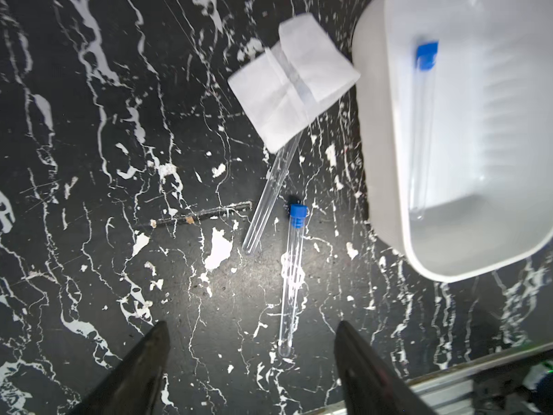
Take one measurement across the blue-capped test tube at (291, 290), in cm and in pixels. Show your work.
Physical size ≈ 16.8 cm
Edges: (287, 356), (297, 204)
Apparent size = √((297 - 287)² + (356 - 204)²) = 152 px
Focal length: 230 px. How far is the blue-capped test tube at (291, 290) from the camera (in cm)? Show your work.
Depth = focal length × physical size / apparent size = 230 × 16.8 / 152 = 25.4 cm
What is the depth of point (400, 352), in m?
0.291
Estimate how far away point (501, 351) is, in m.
0.317
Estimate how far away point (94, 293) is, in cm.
22.1
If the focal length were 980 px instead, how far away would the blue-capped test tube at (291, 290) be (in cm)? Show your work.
Depth = focal length × physical size / apparent size = 980 × 16.8 / 152 = 108.3 cm
